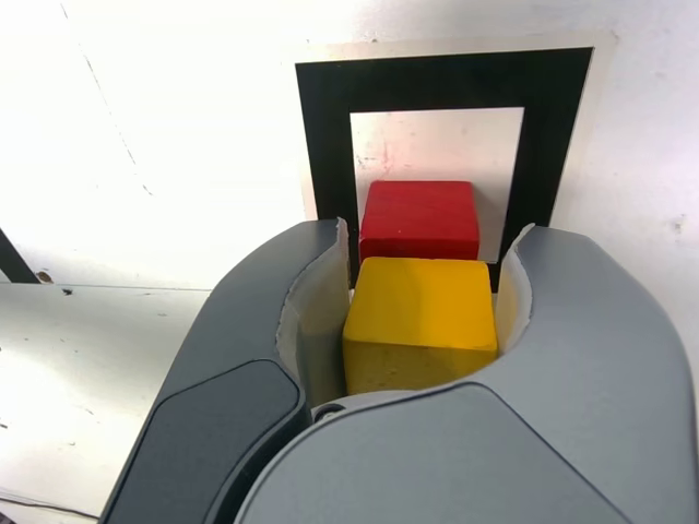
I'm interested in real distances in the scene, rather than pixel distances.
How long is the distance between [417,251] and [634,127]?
0.284 feet

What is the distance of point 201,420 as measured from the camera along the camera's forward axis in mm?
67

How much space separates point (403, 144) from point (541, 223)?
0.066 meters

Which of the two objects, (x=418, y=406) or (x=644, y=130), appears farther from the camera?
(x=644, y=130)

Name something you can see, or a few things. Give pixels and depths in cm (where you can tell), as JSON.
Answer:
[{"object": "yellow cube", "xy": [421, 322]}, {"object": "red cube", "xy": [421, 219], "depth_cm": 14.9}]

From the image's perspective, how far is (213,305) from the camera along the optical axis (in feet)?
0.293

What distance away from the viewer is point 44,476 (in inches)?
17.26

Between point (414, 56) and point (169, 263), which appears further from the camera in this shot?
point (169, 263)

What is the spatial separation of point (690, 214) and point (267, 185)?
0.549 feet

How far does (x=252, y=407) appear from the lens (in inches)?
2.68

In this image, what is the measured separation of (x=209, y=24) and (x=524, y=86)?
0.109 m

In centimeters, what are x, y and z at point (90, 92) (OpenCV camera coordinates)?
(-10.0, -6.7, 16.5)

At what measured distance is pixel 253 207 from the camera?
18.9cm

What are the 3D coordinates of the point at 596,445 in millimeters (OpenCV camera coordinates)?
(32, 23, 53)

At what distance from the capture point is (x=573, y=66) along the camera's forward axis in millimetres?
136

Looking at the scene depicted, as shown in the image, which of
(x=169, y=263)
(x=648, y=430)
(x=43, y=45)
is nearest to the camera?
(x=648, y=430)

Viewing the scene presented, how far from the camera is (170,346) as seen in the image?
0.865ft

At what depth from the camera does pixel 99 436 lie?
359 millimetres
